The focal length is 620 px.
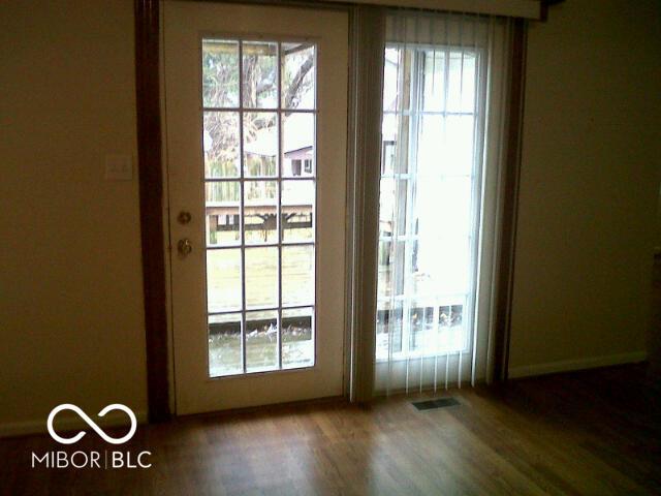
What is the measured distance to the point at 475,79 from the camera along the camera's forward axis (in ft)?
10.7

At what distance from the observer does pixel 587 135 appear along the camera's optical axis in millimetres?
3594

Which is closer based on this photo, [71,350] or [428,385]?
[71,350]

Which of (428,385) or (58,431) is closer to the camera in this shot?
(58,431)

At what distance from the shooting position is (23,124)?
2.64 meters

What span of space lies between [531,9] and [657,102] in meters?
1.11

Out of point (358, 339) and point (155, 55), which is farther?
point (358, 339)

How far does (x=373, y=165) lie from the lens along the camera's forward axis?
122 inches

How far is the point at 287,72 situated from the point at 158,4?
65 cm

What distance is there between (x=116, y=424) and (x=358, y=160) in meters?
1.74

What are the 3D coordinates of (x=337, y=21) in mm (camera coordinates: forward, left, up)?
(2994, -33, 1098)

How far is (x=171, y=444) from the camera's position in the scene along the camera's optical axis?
9.20 feet

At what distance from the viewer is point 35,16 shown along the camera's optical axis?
2.60 m

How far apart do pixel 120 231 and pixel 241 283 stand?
621 millimetres

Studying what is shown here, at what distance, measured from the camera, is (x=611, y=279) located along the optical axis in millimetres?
3840

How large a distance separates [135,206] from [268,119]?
2.43 ft

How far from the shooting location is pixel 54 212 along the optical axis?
274 centimetres

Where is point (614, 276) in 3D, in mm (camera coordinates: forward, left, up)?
(3844, -1762, -177)

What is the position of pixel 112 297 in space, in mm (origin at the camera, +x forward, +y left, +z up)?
(2875, 1016, -228)

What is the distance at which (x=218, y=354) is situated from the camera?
3115mm

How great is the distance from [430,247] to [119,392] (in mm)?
1736
